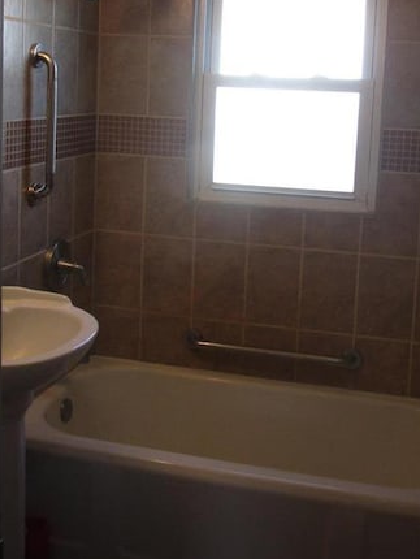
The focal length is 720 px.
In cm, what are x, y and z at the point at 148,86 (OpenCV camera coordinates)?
(-25, -78, 287)

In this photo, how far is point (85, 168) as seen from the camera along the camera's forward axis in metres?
2.90

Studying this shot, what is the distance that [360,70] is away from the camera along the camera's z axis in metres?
2.67

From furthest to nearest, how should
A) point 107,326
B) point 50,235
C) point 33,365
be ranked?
1. point 107,326
2. point 50,235
3. point 33,365

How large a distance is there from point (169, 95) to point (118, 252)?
2.26ft

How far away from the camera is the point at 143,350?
312 centimetres

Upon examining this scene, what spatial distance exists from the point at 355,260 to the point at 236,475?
0.95 metres

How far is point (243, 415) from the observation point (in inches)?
117

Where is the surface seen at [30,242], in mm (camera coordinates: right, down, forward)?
(-622, -131, 2522)

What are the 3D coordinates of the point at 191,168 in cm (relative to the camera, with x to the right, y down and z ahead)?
(-7, -45, 291)

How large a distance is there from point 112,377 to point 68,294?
42 centimetres

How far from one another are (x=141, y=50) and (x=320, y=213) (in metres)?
0.97

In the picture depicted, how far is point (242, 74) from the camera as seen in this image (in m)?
2.78

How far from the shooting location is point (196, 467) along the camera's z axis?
7.65 ft

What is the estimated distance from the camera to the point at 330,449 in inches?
114

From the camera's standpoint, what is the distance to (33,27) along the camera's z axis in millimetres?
2332

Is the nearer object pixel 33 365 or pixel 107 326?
pixel 33 365

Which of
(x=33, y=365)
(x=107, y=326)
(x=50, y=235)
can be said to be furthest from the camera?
(x=107, y=326)

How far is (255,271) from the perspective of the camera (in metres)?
2.91

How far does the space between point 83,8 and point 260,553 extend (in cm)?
199

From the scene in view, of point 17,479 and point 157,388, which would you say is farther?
point 157,388

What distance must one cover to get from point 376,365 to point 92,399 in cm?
112
